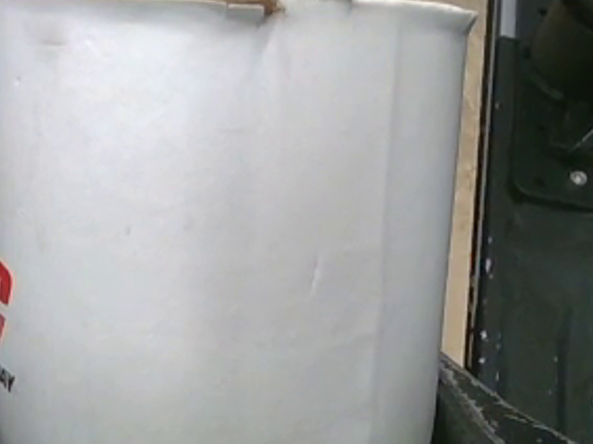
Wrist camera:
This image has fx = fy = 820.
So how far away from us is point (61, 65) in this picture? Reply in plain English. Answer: 3.2 in or so.
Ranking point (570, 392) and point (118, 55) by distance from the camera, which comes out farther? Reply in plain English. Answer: Point (570, 392) is further.
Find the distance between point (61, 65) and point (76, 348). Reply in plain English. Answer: The distance is about 1.2 in.
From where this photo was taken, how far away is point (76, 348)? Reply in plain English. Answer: It's about 3.4 in away.
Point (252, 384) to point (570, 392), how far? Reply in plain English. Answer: Around 14.0 in, point to point.
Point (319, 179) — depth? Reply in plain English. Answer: 3.2 in from the camera.
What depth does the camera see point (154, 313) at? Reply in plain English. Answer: The camera is 3.3 in from point (154, 313).
